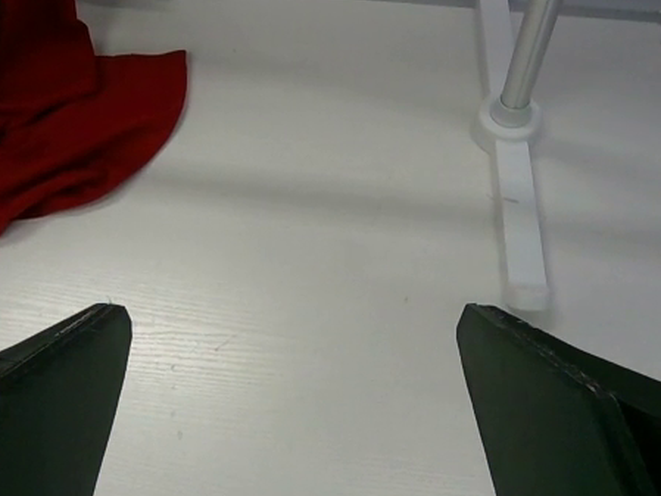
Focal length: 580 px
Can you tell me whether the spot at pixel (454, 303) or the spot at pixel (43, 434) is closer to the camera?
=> the spot at pixel (43, 434)
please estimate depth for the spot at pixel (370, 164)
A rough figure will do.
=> about 0.53 m
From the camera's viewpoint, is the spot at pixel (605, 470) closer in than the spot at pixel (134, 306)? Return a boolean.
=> true
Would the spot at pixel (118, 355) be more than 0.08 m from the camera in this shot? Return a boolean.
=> true
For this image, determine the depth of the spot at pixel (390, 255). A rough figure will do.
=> about 0.49 m
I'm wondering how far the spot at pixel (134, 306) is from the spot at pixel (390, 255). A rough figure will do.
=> about 0.21 m
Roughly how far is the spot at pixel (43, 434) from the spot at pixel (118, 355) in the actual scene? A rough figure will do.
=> about 0.04 m
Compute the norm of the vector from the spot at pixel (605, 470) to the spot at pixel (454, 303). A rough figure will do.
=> about 0.39 m
